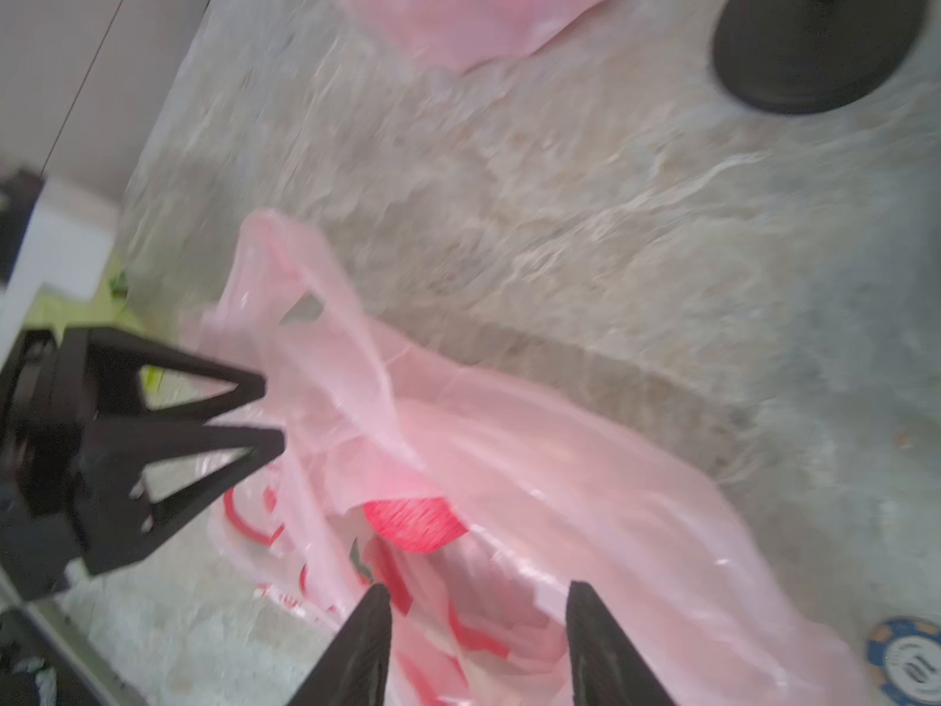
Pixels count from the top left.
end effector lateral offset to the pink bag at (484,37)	right by 0.1 cm
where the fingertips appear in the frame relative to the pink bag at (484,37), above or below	below
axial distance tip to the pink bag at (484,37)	36.6 cm
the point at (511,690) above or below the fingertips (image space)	below
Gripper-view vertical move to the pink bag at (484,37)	up
